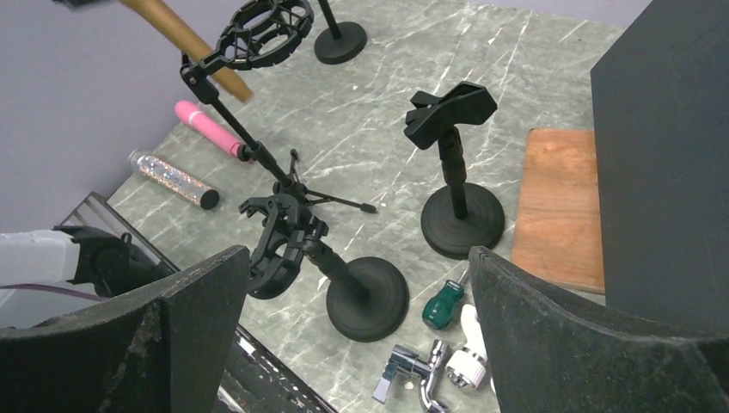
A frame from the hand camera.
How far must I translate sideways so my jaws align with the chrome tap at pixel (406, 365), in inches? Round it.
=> 2 inches to the right.
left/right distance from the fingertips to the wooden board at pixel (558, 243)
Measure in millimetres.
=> 230 millimetres to the right.
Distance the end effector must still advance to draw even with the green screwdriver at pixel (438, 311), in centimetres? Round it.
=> Approximately 10 centimetres.
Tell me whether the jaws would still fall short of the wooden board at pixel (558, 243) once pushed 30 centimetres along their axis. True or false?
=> False.
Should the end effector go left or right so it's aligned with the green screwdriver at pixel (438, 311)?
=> Right.
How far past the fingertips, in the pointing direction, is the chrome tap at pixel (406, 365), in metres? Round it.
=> Approximately 0.05 metres.
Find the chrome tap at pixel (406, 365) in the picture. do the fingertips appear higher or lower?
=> Higher.
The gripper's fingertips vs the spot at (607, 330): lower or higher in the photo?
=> Higher.
